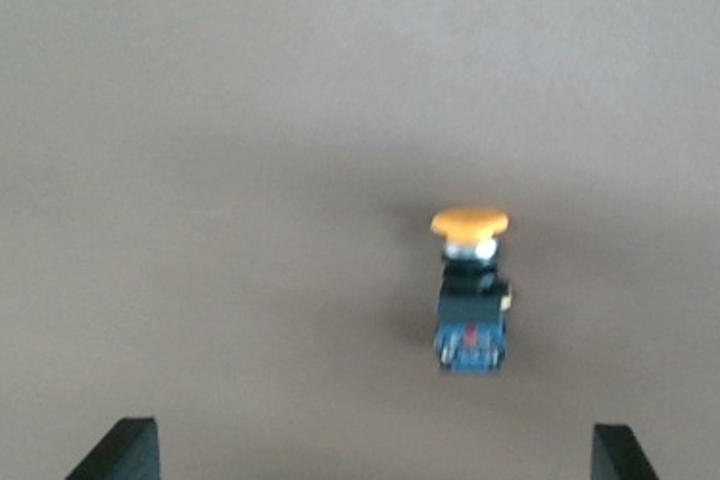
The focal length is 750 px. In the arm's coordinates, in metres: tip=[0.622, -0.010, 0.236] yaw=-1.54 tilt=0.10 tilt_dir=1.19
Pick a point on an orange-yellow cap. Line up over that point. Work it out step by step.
Orange-yellow cap: pixel (461, 225)
Where the gripper would land: (444, 256)
Offset right in the image ≈ 0.010 m
Offset up in the image ≈ 0.017 m
Image right, in the arm's axes = (cos(yaw), sin(yaw)) = (cos(-1.54), sin(-1.54)) = (0.031, -1.000)
Image up, in the arm's axes = (-sin(yaw), cos(yaw)) = (1.000, 0.031)
Move = offset right × image right + offset up × image up = 0.010 × (0.031, -1.000) + 0.017 × (1.000, 0.031) = (0.017, -0.009) m
New position = tip + move = (0.622, -0.010) + (0.017, -0.009) = (0.639, -0.019) m
Length of the move = √(0.017² + (-0.009)²) = 0.019 m
Lined up to begin with (within 0.02 m)? 0.019 < 0.02, so yes
